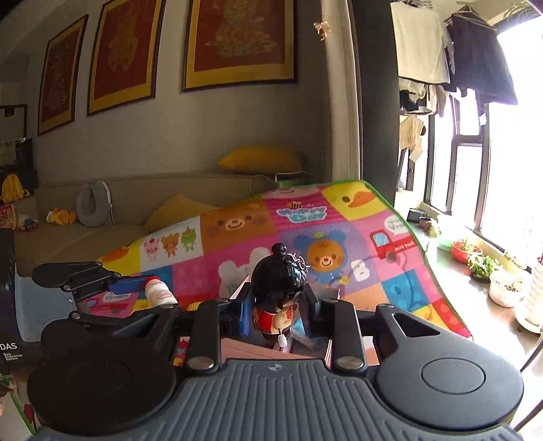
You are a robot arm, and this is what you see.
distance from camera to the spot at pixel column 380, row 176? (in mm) 1054 mm
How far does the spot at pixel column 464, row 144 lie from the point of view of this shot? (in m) 2.236 m
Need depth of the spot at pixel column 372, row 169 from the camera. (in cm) 104.0 cm
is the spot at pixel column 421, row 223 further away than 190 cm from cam yes
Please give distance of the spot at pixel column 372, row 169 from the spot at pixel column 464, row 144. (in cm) 226.4 cm
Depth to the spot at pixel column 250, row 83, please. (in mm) 1285 mm
